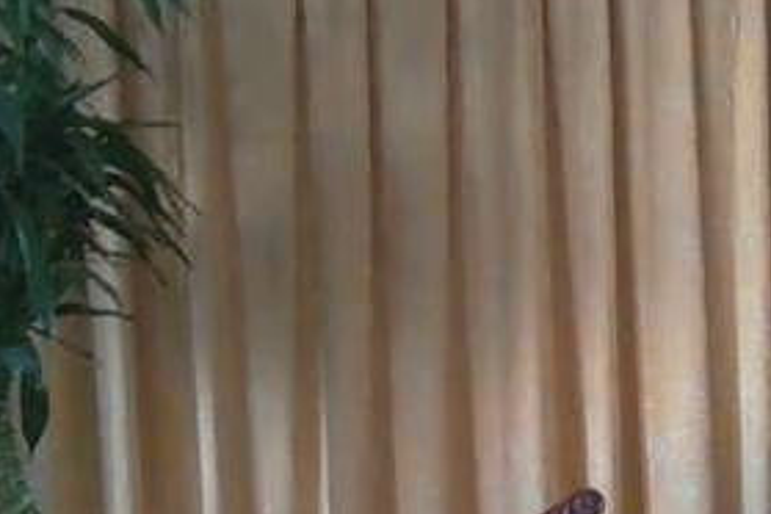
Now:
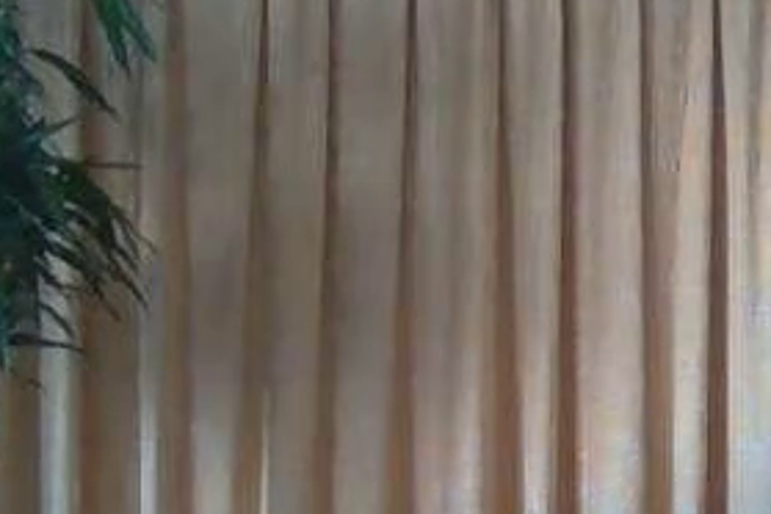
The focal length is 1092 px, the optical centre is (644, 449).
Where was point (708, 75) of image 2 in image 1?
[761, 2]
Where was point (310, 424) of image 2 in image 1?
[366, 386]
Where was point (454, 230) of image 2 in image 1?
[503, 179]
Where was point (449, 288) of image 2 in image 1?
[500, 240]
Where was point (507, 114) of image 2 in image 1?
[552, 55]
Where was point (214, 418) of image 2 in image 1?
[269, 384]
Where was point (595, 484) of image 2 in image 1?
[660, 436]
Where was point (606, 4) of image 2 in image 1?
out of view
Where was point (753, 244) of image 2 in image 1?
out of view
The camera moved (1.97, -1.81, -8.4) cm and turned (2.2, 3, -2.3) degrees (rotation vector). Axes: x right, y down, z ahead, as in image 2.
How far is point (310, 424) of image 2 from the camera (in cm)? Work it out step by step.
Match in image 1: (366, 386)
Lens distortion: small
Without the rotation = (366, 386) rotated by (-2.2, -3, 2.3) degrees = (307, 415)
Shift in y = 415 − 424 = -9 px, too small to triangulate
Depth by eye ≈ 247.1 cm
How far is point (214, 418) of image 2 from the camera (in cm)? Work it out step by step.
Match in image 1: (269, 384)
Lens distortion: small
Without the rotation = (269, 384) rotated by (-2.2, -3, 2.3) degrees = (207, 409)
Shift in y = 409 − 418 = -9 px, too small to triangulate
Depth by eye ≈ 245.2 cm
